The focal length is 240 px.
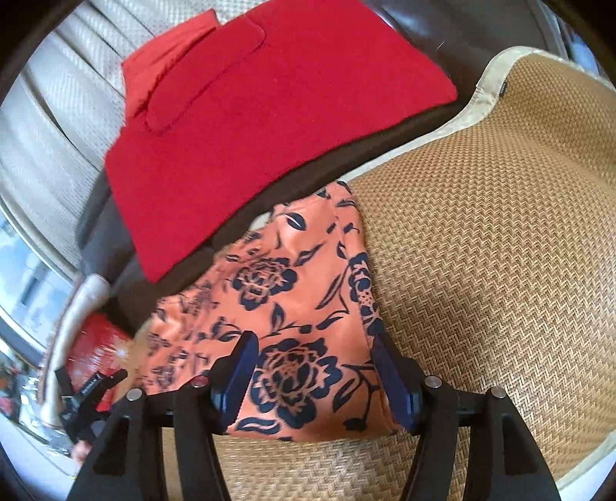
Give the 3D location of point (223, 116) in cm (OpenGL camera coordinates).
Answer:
(-19.6, 33.6, -41.1)

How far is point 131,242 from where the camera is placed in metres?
0.56

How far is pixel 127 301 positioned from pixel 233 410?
0.81m

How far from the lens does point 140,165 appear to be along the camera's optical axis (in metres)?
0.48

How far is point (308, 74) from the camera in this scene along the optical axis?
35.3 centimetres

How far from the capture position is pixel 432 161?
232 millimetres

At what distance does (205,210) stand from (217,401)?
492 millimetres

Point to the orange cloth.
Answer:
(293, 300)

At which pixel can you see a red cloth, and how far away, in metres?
[261,127], 0.403 metres

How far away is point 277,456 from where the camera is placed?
4.91 inches

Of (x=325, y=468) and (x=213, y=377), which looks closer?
(x=213, y=377)

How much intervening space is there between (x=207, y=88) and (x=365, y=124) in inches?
15.31

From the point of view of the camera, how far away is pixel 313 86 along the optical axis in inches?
14.18

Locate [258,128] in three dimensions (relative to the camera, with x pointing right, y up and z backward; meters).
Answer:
(-0.110, 0.285, -0.405)

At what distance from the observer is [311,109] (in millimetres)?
375

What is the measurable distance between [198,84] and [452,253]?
2.101 ft

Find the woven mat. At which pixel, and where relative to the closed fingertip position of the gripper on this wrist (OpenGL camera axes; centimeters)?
(481,269), offset (11.4, 3.6, 0.0)

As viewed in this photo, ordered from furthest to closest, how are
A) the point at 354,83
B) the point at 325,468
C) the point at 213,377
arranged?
the point at 354,83
the point at 325,468
the point at 213,377

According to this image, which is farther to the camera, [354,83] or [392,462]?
[354,83]

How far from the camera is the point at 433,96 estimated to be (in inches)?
12.50
